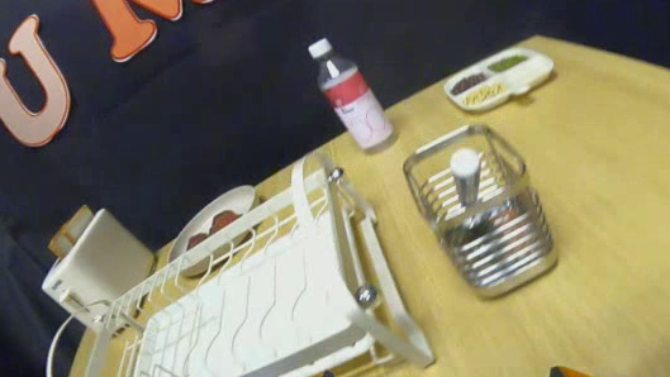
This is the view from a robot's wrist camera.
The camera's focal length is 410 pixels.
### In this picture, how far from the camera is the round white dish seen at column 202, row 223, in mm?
738 millimeters, roughly.

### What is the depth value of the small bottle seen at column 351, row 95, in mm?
Approximately 542 millimeters.

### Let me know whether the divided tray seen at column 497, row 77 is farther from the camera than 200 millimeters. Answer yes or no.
yes

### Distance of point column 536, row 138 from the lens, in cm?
40.2 centimeters.

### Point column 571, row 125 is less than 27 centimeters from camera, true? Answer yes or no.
no

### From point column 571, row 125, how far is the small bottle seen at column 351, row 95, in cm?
Close to 28.5 centimeters.

